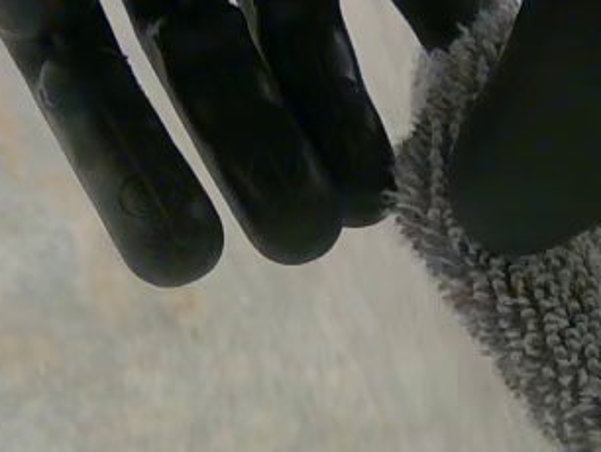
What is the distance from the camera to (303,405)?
2.110ft

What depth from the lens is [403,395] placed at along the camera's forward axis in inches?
25.36

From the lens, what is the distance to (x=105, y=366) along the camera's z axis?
64.9 cm

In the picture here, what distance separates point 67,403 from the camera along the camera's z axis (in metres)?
0.645

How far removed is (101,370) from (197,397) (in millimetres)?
82

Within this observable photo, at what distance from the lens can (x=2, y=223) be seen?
0.667 metres

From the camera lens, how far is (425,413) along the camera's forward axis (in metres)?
0.642

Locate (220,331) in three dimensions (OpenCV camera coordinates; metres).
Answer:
(-0.065, 0.088, 0.652)

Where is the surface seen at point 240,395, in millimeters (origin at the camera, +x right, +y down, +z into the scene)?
(-49, 142, 645)

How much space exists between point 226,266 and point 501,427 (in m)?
0.272

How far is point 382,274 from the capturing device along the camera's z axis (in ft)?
2.164

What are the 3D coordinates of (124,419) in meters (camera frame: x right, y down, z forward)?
(-0.143, 0.160, 0.642)

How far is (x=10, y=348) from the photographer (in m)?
0.652

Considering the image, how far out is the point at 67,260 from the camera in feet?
2.173

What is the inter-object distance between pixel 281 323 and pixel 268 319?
0.012 meters

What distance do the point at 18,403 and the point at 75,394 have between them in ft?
0.150
